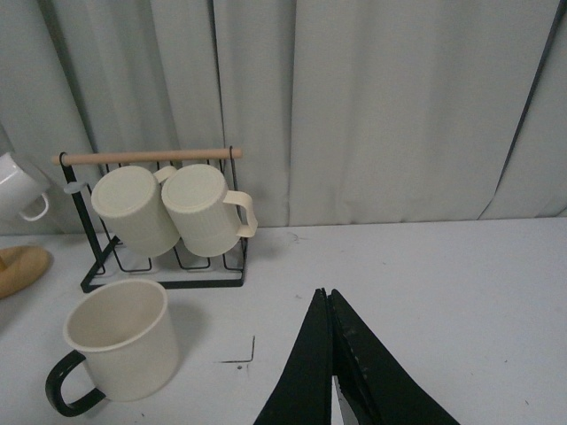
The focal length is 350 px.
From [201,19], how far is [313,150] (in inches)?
8.76

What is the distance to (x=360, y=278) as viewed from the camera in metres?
0.50

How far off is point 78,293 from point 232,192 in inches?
10.90

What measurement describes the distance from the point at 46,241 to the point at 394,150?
59.5 cm

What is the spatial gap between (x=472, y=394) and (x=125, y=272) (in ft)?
1.51

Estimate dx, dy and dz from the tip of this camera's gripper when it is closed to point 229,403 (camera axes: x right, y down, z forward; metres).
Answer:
(-0.062, 0.162, 0.246)

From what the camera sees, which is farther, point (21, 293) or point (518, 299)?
point (21, 293)

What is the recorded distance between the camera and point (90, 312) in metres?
0.35

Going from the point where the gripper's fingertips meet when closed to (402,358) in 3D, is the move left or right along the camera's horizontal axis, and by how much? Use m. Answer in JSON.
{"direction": "right", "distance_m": 0.123}

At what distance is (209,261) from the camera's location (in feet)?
1.66

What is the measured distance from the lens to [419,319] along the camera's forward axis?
0.43 metres

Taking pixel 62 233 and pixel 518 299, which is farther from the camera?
pixel 62 233

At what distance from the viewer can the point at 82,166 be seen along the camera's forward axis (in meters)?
0.48

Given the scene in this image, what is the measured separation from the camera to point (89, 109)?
49.7cm

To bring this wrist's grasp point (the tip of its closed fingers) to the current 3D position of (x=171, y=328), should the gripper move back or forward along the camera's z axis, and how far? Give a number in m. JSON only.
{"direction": "forward", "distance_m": 0.258}

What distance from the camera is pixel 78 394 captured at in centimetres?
35.7

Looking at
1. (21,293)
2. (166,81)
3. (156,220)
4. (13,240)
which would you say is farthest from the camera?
(13,240)

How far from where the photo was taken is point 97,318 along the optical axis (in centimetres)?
35.3

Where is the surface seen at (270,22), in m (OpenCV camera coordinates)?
(-0.016, -0.236, 0.425)

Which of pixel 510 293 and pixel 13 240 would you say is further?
pixel 13 240

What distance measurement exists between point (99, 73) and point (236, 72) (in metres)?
0.19

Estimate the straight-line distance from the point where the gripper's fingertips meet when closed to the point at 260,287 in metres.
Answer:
0.40

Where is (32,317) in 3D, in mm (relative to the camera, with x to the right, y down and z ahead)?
(-326, 130, 452)

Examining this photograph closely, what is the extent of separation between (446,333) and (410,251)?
0.16m

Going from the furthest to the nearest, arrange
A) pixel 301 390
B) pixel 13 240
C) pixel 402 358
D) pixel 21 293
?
pixel 13 240 → pixel 21 293 → pixel 402 358 → pixel 301 390

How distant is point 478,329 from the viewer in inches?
16.44

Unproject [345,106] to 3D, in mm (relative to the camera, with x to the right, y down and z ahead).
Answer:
(83, -151, 482)
